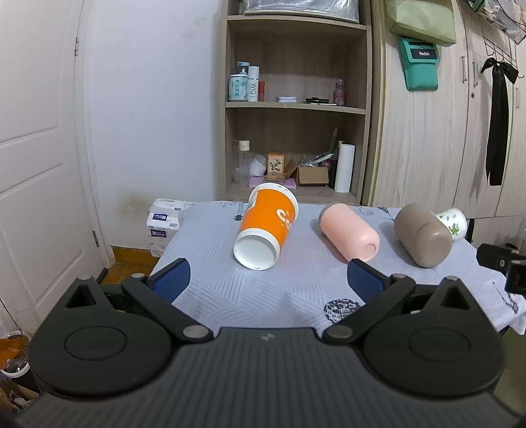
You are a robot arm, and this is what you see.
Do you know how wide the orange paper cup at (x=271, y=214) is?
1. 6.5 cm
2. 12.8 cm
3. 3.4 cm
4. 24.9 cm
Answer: 1
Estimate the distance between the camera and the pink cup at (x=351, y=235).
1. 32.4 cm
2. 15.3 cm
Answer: 1
